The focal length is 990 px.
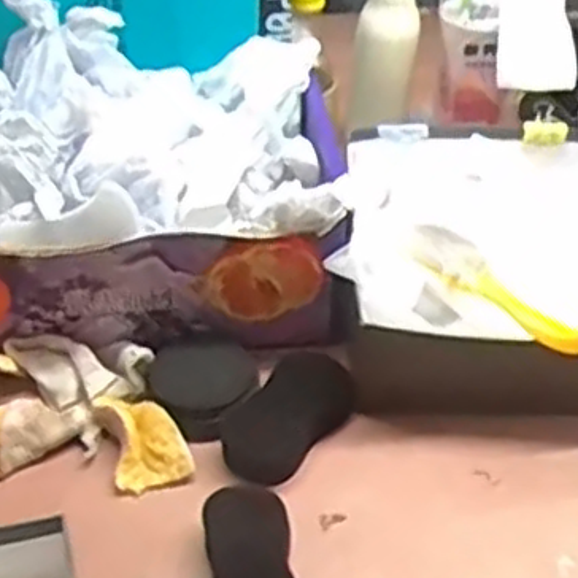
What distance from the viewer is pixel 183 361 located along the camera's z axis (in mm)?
827

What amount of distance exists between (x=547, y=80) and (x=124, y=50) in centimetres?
42.7

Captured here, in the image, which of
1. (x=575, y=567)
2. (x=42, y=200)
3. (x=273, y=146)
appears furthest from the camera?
(x=273, y=146)

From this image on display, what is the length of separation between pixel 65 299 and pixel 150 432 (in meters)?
0.133

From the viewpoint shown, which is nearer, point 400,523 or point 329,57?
point 400,523

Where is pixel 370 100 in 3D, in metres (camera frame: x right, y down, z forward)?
(0.091, -0.211, 1.119)

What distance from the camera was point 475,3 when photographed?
1024 mm

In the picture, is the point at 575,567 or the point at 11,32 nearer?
the point at 575,567

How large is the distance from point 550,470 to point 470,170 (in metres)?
0.335

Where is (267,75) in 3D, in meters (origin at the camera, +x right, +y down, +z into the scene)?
(-0.021, -0.203, 0.943)

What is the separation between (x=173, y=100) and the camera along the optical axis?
91.5 cm

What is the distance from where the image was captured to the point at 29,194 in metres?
0.789

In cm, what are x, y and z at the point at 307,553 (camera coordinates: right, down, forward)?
(1.3, 19.1, 72.2)

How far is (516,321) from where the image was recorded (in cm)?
81.2

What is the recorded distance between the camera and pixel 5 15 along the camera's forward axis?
91.2 cm

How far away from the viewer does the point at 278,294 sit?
84.9 centimetres

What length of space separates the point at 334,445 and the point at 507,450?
0.138 metres

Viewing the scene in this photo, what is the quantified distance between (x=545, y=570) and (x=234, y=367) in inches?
11.08

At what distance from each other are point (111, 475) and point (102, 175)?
23.7cm

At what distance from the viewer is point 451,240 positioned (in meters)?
0.845

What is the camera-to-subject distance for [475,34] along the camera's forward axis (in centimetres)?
101.9

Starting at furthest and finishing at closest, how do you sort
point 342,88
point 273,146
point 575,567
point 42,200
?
point 342,88, point 273,146, point 42,200, point 575,567

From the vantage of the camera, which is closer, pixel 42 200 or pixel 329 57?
pixel 42 200
